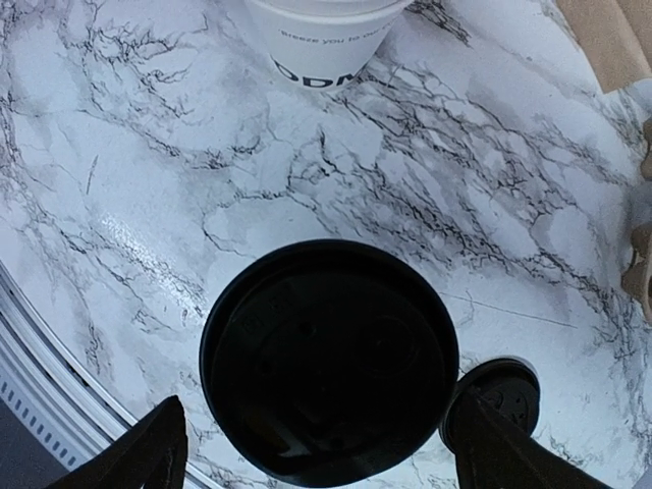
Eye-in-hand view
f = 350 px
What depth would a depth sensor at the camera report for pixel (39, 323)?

22.1cm.

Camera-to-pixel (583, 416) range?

23.9cm.

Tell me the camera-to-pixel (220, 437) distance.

22.9cm.

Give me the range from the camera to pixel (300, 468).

9.6cm.

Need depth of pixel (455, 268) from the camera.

22.7cm.

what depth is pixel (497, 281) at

22.8cm.

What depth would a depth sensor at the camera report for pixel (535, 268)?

22.9cm.

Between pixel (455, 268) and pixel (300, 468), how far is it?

17.3cm.

